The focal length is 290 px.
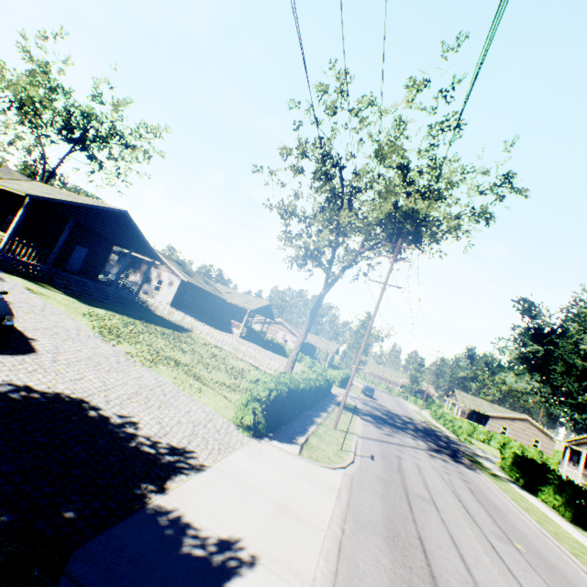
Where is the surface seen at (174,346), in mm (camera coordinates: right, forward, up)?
(-7657, 18922, -3400)

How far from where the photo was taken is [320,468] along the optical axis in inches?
408

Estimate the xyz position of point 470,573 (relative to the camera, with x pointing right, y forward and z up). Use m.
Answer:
(4.54, 7.54, -7.20)

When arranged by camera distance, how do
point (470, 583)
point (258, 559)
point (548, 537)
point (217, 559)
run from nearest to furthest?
point (217, 559) → point (258, 559) → point (470, 583) → point (548, 537)

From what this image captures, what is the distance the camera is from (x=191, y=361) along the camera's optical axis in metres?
17.9

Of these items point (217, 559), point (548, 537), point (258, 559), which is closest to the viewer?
point (217, 559)

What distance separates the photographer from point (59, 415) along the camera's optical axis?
679 cm

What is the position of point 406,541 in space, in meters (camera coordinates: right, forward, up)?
(3.03, 7.86, -6.64)

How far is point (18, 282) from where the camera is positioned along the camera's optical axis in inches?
608

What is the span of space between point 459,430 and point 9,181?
50940mm

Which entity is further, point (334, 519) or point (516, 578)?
point (516, 578)

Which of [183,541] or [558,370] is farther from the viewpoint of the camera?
[558,370]

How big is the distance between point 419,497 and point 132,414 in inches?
434

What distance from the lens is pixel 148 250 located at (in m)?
24.8

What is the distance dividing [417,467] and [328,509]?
1051cm

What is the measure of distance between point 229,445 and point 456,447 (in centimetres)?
2858

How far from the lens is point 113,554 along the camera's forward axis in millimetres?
4289

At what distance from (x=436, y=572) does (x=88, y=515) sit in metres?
7.71

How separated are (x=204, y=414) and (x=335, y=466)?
17.1 ft

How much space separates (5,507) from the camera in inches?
167

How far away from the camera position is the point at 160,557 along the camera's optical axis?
4523mm

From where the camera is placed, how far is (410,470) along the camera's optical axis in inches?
583

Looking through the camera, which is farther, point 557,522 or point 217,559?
point 557,522
